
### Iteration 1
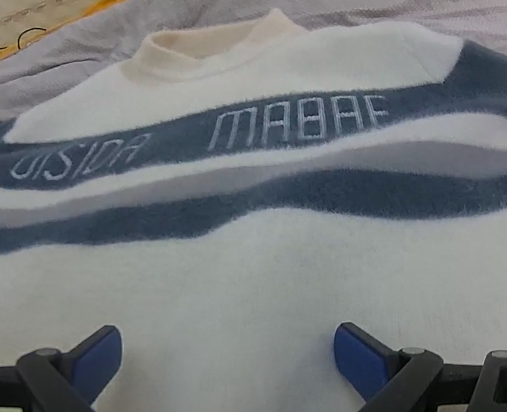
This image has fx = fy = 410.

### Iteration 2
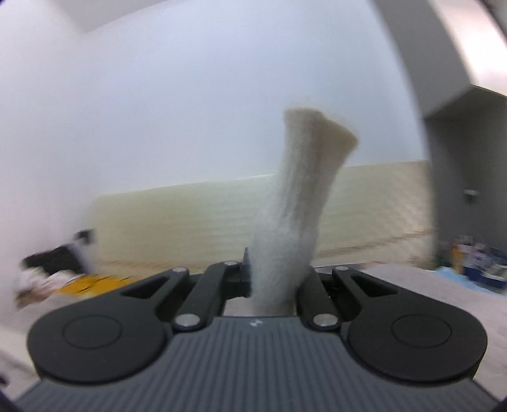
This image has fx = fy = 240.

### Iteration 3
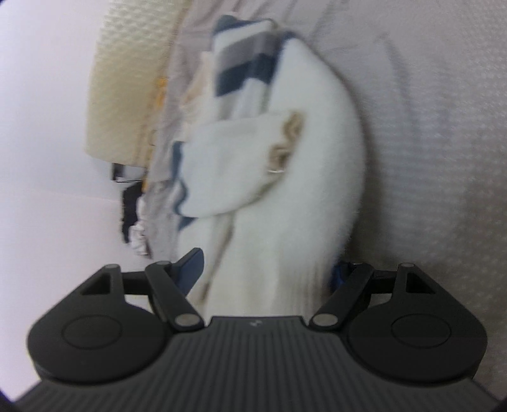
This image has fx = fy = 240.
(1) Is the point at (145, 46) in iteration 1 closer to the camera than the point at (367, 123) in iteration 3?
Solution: No
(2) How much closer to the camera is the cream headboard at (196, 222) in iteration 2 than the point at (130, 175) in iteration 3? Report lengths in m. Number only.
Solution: 0.36
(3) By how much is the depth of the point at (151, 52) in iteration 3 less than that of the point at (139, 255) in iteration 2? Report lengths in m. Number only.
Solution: 0.17
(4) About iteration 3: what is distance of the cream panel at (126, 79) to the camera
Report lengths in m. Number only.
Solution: 0.85
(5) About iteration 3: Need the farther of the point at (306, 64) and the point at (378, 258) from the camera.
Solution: point at (306, 64)
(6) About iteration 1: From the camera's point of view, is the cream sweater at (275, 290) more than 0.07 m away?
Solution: Yes
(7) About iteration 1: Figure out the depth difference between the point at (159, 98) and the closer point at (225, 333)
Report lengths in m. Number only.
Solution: 0.24
